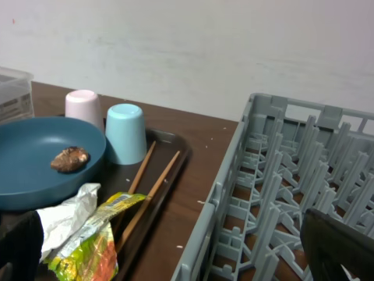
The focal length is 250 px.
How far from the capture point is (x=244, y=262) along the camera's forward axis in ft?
0.92

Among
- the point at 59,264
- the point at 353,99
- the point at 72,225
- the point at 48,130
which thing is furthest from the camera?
the point at 353,99

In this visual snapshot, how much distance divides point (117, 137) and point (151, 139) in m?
0.11

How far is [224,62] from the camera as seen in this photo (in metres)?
0.57

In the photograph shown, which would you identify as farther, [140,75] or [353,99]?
[140,75]

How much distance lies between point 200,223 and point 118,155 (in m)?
0.24

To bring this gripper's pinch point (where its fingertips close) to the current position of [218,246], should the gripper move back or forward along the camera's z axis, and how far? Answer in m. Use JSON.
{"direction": "forward", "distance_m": 0.189}

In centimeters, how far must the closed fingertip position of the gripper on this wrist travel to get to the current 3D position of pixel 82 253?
17.7

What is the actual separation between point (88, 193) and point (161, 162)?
6.36 inches

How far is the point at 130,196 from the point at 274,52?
0.43 m

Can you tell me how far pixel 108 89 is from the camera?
682 millimetres

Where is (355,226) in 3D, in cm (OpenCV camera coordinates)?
(21.8, 11.1, 33.7)

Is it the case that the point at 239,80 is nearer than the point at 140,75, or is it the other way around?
the point at 239,80

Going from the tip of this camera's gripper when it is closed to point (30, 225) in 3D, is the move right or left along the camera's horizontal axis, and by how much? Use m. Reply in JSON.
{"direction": "left", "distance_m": 0.047}

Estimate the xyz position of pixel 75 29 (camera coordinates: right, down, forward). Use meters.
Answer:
(-0.285, -0.285, 0.629)

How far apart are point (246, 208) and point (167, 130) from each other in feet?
0.85

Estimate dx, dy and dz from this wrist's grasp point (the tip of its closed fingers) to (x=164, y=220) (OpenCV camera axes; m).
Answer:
(-0.024, 0.069, 0.231)

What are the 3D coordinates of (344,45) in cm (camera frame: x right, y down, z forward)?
(30.4, -18.5, 50.1)

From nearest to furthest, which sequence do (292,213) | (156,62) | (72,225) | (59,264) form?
(59,264)
(72,225)
(292,213)
(156,62)

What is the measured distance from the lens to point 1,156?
37.9 cm

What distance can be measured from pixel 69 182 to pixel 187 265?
0.20 meters

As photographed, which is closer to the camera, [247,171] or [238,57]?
[247,171]

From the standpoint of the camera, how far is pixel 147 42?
1.958ft

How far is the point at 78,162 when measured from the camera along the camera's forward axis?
37.4cm

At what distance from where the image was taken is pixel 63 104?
2.006 feet

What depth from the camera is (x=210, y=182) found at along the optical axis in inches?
15.81

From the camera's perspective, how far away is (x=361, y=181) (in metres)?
0.42
